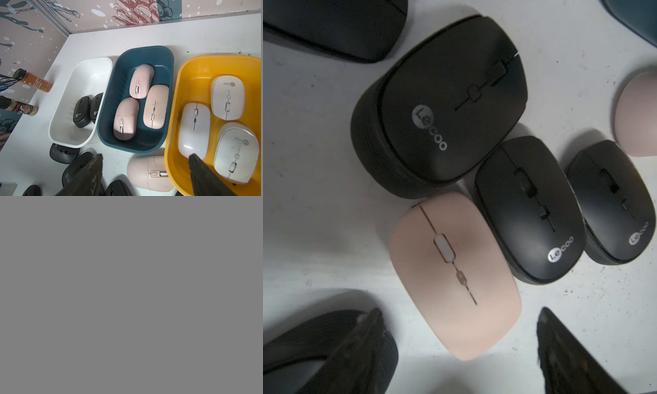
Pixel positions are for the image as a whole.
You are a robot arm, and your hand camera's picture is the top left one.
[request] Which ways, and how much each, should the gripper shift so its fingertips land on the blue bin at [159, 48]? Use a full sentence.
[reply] To bring the fingertips to the blue bin at [159, 48], the gripper must move 3.3 centimeters right, 6.5 centimeters up and 24.6 centimeters forward.
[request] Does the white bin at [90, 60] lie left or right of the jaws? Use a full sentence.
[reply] To grasp the white bin at [90, 60], the jaws have to slide left.
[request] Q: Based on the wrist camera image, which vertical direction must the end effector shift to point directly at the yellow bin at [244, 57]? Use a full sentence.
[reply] In image space, the end effector points at the yellow bin at [244, 57] after moving up.
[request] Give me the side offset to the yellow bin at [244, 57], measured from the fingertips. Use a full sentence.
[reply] With respect to the gripper tips, the lateral displacement of the yellow bin at [244, 57] is 18.8 centimeters right.
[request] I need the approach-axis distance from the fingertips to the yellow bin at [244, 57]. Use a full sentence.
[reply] Projected onto the approach axis, the distance from the fingertips to the yellow bin at [244, 57] comes to 15.8 centimeters.
